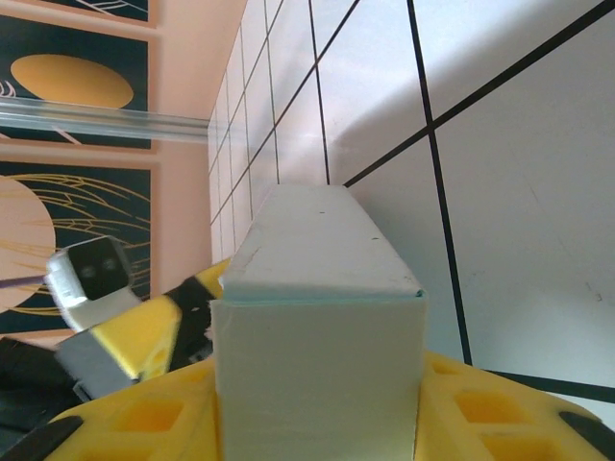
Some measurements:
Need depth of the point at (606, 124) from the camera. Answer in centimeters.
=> Roughly 9.9 cm
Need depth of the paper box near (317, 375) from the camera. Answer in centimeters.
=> Roughly 7.0 cm
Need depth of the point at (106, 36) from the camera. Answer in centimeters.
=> Roughly 55.2 cm
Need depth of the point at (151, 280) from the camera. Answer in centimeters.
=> Roughly 73.3 cm
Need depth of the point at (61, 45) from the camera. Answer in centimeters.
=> Roughly 56.1 cm
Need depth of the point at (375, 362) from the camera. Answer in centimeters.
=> Roughly 7.0 cm
